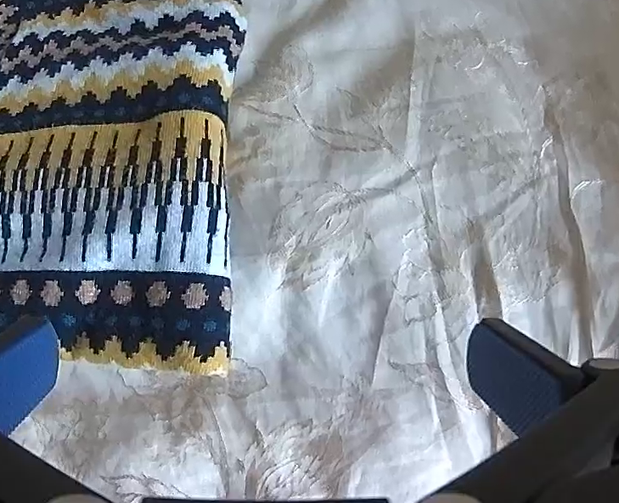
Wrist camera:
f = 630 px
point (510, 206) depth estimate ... 33 cm.
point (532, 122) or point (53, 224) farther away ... Point (532, 122).
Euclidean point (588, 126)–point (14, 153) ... 33 cm.
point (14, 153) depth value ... 31 cm.
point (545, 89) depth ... 37 cm.
